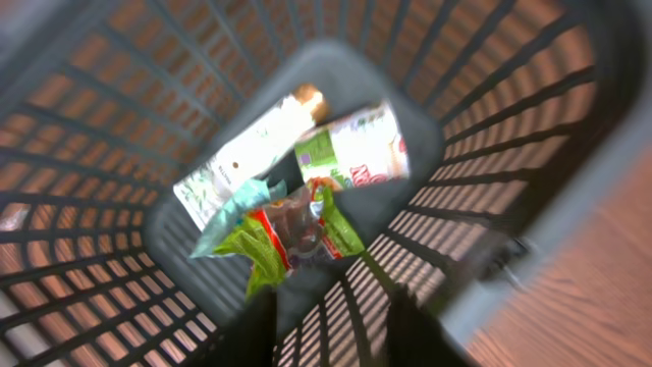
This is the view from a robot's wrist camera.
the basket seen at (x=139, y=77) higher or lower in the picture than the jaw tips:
higher
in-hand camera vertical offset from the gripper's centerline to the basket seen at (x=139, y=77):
up by 3.3 cm
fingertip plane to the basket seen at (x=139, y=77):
20.5 cm
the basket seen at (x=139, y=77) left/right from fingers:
left by 15.2 cm
